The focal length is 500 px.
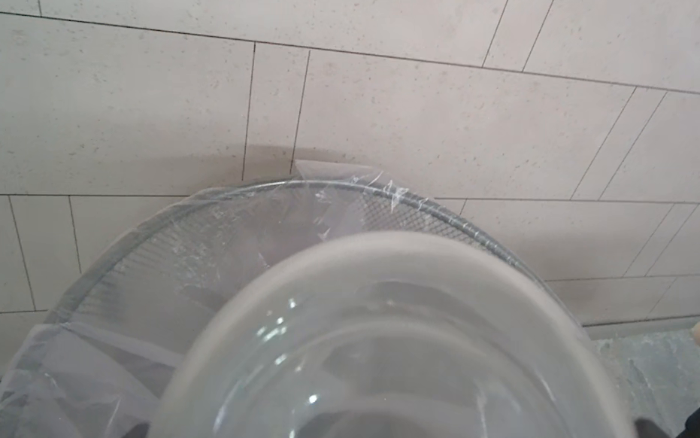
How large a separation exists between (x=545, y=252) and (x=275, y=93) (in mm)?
360

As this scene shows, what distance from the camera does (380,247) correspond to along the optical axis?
0.087 m

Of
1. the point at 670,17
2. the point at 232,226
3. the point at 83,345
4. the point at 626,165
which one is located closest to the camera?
the point at 83,345

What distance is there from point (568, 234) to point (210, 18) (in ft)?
1.401

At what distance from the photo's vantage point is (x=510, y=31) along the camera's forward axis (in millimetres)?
366

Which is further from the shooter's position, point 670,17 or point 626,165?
point 626,165

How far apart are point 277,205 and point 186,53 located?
0.394 ft

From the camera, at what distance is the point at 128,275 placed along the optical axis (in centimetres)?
26.0

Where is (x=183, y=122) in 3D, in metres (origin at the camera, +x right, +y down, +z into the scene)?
(-0.118, -0.067, 0.370)

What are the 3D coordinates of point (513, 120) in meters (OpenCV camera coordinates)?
(0.145, -0.082, 0.426)

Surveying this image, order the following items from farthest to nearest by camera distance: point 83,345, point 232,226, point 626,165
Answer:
1. point 626,165
2. point 232,226
3. point 83,345

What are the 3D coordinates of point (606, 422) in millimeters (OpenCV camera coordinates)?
(41, 30, 80)

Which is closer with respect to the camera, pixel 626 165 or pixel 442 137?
pixel 442 137

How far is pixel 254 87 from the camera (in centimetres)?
36.2

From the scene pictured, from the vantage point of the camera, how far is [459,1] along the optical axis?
342 mm

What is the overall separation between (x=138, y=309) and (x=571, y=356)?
220mm

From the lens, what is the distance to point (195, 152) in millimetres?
389

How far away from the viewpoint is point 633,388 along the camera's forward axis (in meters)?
0.592

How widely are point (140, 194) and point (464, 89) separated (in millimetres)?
264

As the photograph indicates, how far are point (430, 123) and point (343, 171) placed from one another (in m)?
0.082

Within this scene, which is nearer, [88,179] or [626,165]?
[88,179]

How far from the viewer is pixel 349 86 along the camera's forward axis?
0.375 m

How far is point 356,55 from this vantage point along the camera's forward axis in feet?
1.181
